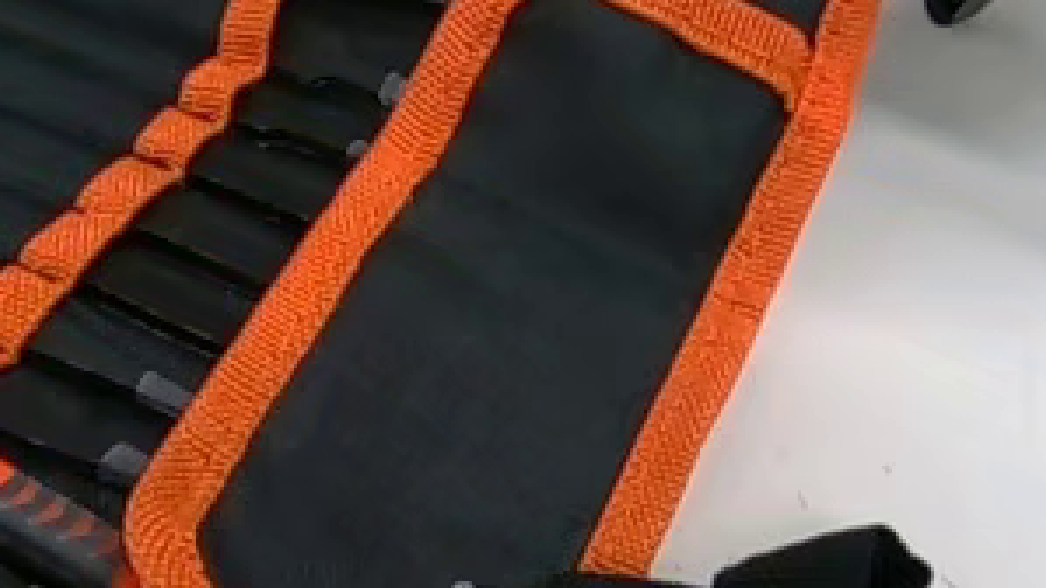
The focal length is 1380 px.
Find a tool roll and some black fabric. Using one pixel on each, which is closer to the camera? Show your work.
Tool roll: pixel (285, 197), depth ≈ 21.0 cm
Black fabric: pixel (449, 442), depth ≈ 18.1 cm
Compare the depths: 18.1 < 21.0
Closer: black fabric
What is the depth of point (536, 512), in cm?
17.7
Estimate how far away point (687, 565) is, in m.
0.184
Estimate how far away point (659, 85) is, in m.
0.205
